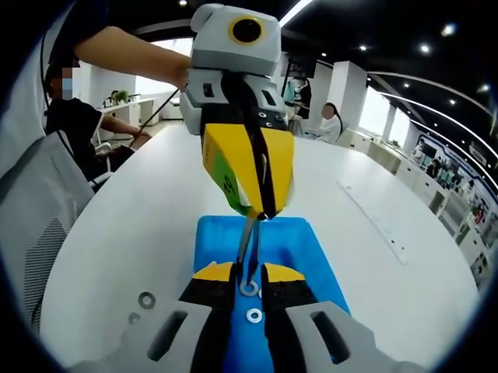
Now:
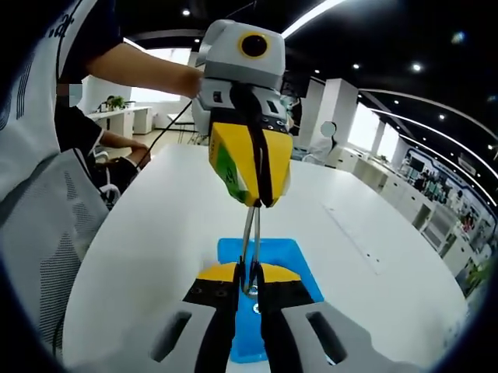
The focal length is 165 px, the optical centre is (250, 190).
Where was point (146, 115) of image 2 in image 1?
[152, 106]
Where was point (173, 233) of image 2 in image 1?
[158, 215]
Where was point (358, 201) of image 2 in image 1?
[376, 182]
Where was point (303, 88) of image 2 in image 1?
[310, 71]
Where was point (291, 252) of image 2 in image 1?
[303, 236]
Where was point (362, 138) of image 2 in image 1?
[373, 123]
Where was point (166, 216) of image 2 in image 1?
[153, 196]
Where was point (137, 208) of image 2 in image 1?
[124, 190]
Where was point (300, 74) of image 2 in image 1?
[307, 56]
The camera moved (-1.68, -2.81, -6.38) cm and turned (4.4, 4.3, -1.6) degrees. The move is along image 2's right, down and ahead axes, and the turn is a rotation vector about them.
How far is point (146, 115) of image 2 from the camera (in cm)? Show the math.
In image 1: (152, 106)
Lens distortion: too large to triangulate
Estimated depth ≈ 307.2 cm
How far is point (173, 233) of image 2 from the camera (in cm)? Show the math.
In image 1: (158, 215)
Lens distortion: too large to triangulate
Estimated depth ≈ 27.2 cm
